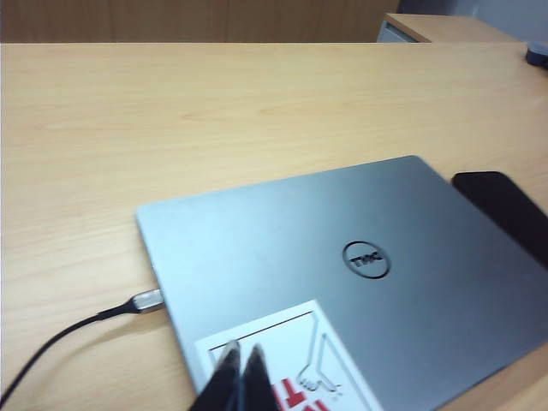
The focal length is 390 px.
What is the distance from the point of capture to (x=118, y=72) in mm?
523

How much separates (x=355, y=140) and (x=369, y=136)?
1.04 inches

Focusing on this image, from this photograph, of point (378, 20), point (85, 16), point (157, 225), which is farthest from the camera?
point (378, 20)

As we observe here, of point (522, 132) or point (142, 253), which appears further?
point (522, 132)

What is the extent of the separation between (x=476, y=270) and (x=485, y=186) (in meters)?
0.156

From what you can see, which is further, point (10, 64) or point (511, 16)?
point (511, 16)

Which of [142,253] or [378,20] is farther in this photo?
[378,20]

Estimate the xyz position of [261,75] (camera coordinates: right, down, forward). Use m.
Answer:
(-0.030, -0.200, 0.595)

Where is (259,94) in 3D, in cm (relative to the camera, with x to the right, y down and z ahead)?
(-3.0, -15.8, 54.8)

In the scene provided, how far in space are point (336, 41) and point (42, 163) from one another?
6.852 ft

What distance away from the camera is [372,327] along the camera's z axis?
10.87 inches

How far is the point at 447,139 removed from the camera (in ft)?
1.804

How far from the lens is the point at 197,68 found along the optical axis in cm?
57.3

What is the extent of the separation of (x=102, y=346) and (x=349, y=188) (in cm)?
25.5

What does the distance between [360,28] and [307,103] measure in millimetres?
1893

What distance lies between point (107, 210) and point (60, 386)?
151 millimetres

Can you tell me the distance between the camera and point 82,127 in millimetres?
420

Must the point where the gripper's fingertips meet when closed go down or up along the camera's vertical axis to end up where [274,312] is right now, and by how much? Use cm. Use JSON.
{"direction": "down", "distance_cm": 3.6}

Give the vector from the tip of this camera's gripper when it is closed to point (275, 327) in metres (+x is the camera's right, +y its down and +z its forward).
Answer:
(0.005, 0.044, 0.167)

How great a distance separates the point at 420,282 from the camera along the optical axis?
316 millimetres

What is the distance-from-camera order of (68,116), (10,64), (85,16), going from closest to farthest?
(68,116) < (10,64) < (85,16)

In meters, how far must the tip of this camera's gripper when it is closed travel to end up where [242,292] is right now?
0.185

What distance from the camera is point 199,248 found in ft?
0.981

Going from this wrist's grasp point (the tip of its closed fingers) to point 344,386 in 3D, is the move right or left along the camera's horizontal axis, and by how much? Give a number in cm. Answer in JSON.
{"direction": "right", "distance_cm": 4.8}

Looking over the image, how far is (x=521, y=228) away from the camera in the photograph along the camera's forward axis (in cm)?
40.6

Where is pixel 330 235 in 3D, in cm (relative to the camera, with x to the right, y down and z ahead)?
(4.3, 2.5, 33.7)

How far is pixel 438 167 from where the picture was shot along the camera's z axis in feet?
1.608
